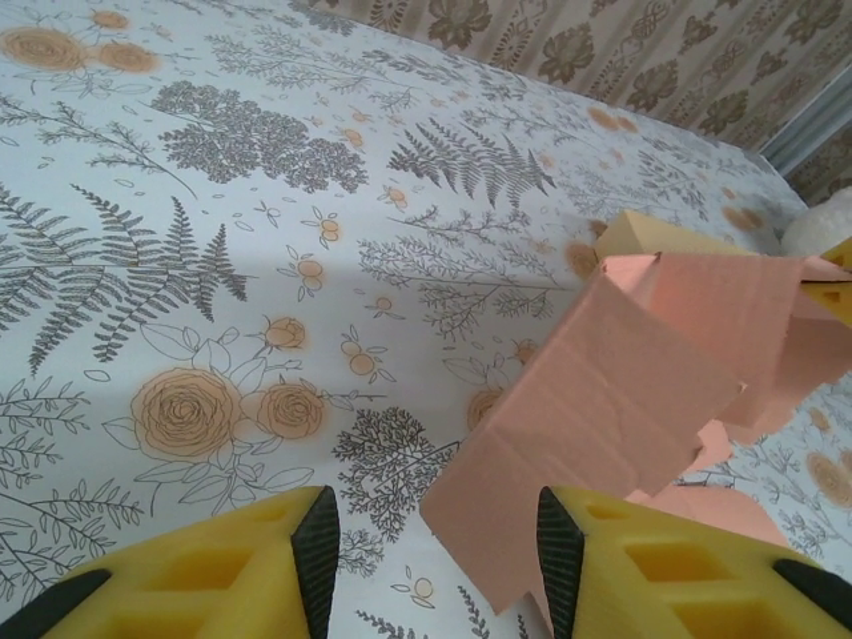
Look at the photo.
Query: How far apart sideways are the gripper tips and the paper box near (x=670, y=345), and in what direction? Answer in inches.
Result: right by 2.1 inches
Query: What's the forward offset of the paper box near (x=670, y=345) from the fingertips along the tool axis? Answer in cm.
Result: roughly 3.6 centimeters
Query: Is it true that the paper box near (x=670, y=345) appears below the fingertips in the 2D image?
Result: no
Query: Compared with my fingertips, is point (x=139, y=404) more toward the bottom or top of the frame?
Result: top
